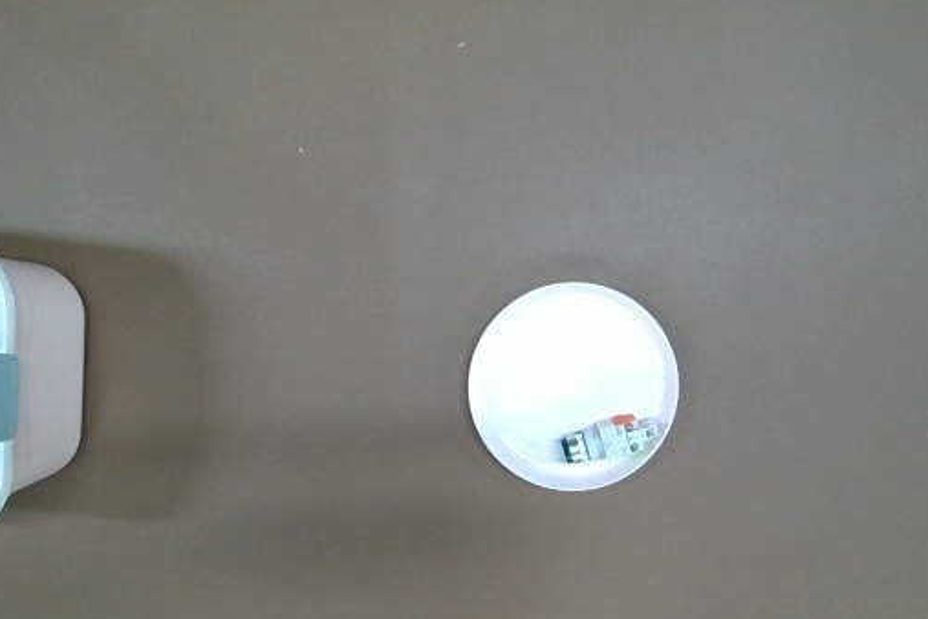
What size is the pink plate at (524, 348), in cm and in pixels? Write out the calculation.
True span ≈ 18.8 cm
Edges: (467, 387), (679, 387)
Span in pixels = 679 - 467 = 212 px
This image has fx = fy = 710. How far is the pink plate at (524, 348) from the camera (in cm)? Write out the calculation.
Distance = focal length * true span / span in pixels = 710 * 18.8 / 212 = 63.0 cm
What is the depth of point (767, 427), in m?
0.637
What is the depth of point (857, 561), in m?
0.646
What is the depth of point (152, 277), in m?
0.651
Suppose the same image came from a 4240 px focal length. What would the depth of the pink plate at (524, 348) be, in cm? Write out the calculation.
Distance = focal length * true span / span in pixels = 4240 * 18.8 / 212 = 376.0 cm
